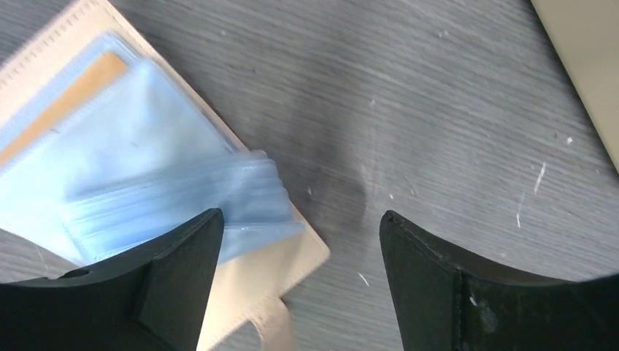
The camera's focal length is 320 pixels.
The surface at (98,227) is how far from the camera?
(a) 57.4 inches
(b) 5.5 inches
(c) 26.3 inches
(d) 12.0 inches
b

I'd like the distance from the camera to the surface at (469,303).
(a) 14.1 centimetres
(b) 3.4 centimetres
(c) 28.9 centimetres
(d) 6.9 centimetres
d

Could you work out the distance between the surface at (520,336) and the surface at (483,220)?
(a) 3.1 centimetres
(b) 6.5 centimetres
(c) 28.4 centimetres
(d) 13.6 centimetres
d

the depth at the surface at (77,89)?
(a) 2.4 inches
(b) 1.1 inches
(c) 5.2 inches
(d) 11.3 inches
c

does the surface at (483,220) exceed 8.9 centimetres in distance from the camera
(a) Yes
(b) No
a

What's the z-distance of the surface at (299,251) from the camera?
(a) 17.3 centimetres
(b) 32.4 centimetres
a

